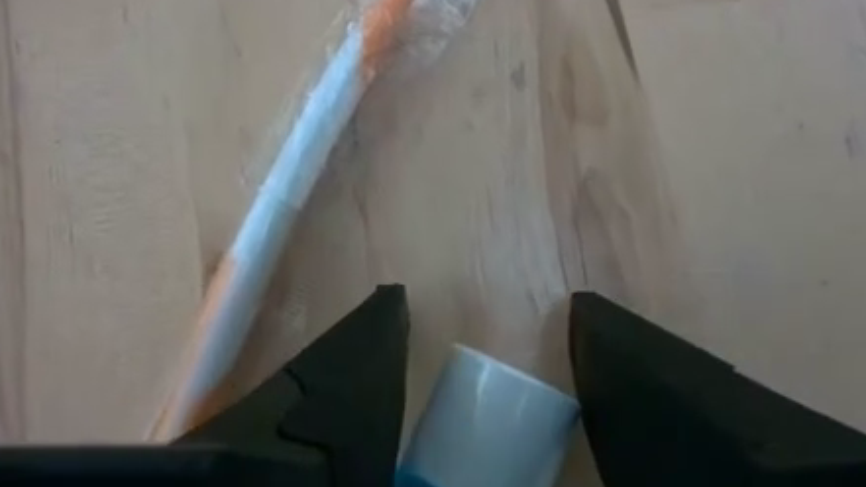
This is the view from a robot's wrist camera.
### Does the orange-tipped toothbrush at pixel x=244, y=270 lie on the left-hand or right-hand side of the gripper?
left

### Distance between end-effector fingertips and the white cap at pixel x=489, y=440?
20 millimetres

